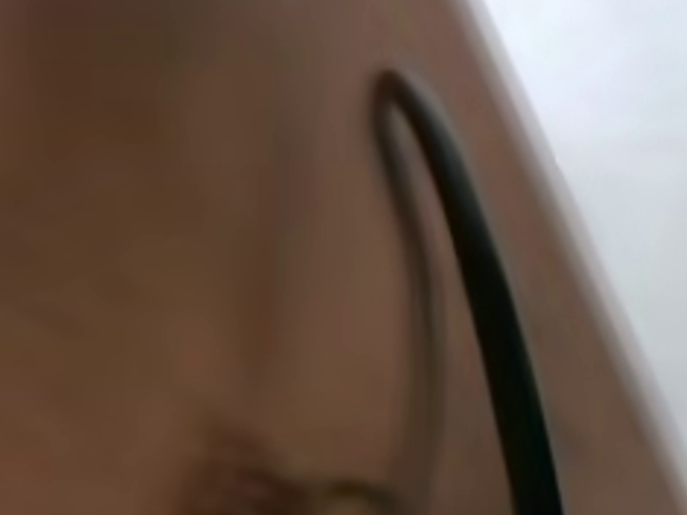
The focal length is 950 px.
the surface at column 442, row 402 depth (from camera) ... 48.8 cm
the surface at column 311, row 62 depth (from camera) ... 43.7 cm
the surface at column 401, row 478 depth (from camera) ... 46.8 cm
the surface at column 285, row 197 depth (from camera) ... 42.8 cm
